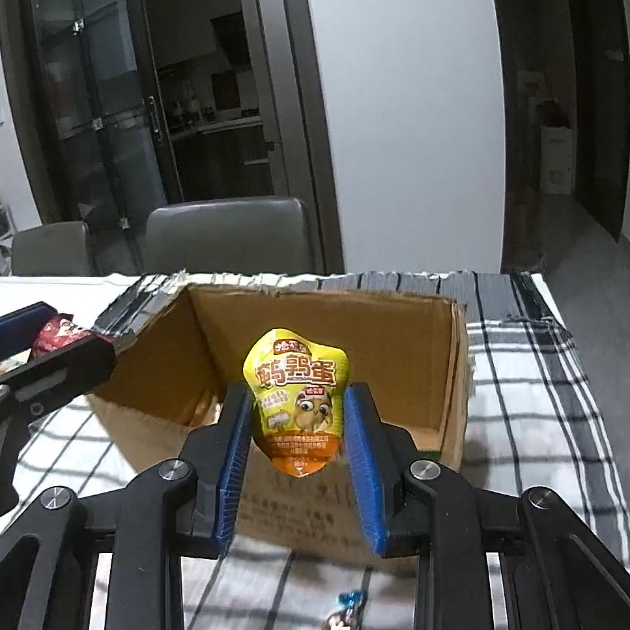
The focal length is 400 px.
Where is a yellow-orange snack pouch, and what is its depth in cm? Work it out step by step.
Location: (297, 379)
Edges: (285, 472), (299, 335)
Size in the image = √((299 − 285)² + (472 − 335)²) = 138 px
Actual size ≈ 4.4 cm
Depth = focal length × actual size ÷ size in the image = 400 × 4.4 ÷ 138 = 12.8 cm
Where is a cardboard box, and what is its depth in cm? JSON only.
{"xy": [406, 344], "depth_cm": 29.7}
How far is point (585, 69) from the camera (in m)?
2.103
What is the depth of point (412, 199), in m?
1.305
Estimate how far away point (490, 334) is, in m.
0.451
